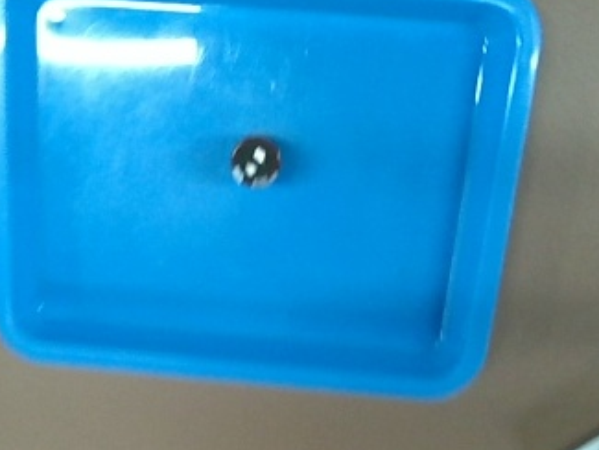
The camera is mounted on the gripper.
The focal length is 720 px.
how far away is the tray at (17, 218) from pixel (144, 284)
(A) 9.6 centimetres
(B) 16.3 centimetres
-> (A) 9.6 centimetres
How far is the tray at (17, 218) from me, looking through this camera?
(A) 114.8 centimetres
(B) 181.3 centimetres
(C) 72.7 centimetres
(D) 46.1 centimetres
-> (D) 46.1 centimetres
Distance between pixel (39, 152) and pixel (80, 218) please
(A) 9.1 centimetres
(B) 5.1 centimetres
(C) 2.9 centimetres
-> (B) 5.1 centimetres
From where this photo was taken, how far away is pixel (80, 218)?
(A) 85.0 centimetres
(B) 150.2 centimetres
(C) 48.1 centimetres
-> (C) 48.1 centimetres
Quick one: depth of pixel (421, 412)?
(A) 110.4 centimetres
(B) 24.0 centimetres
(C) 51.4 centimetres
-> (C) 51.4 centimetres
